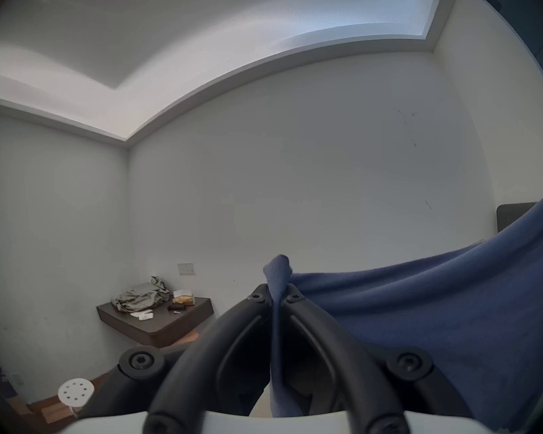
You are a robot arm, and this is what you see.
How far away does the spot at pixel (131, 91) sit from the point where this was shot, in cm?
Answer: Maybe 117.9 cm.
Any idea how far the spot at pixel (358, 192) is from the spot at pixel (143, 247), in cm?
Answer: That's roughly 192.1 cm.
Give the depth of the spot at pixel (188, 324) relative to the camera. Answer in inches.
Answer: The spot at pixel (188, 324) sits about 41.9 in away.
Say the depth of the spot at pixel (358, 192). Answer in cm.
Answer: Its depth is about 102.8 cm.
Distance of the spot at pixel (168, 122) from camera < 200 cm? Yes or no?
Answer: yes
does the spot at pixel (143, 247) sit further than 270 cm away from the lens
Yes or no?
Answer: no
